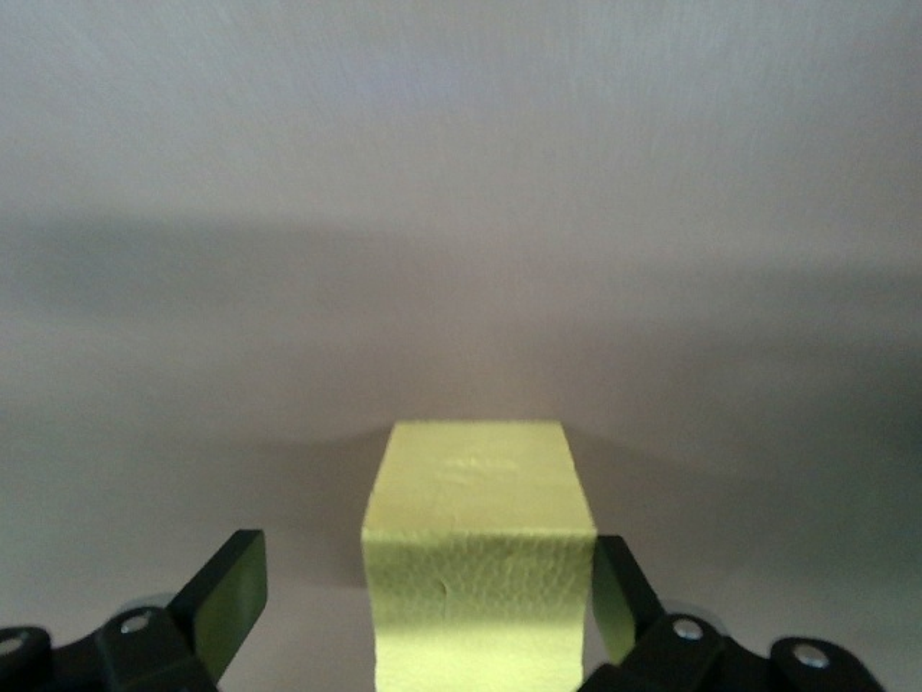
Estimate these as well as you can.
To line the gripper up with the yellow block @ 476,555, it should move 0.5 inches right and 0.6 inches up.
